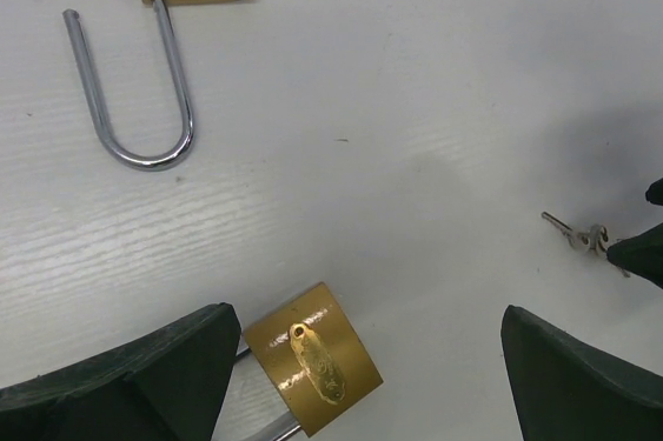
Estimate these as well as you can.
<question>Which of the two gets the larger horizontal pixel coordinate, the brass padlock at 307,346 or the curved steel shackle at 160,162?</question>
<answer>the brass padlock</answer>
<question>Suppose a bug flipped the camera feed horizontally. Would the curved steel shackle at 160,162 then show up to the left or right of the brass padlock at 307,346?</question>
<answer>right</answer>
